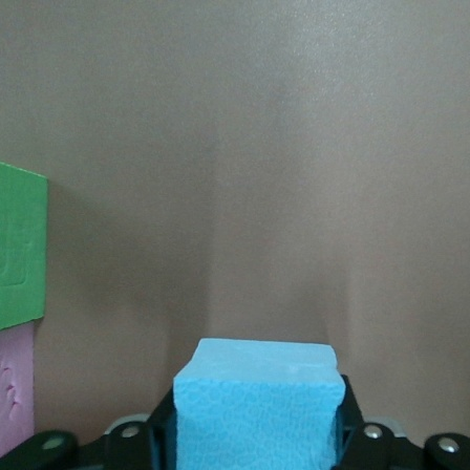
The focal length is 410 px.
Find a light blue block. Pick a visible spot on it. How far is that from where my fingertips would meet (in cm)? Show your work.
Where the fingertips would meet: at (263, 410), depth ≈ 16.4 cm
Light blue block: at (258, 403), depth ≈ 13.1 cm
Forward = object depth − fingertip depth = 13.1 − 16.4 = -3.3 cm
Right of the fingertips ≈ 0.1 cm
Down from the fingertips ≈ -1.5 cm
Distance = √(forward² + right² + down²) = √((-3.3)² + 0.1² + (-1.5)²) = 3.6 cm
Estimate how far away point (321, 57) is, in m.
0.18
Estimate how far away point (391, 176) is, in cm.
18.9
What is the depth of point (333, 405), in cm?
13.3
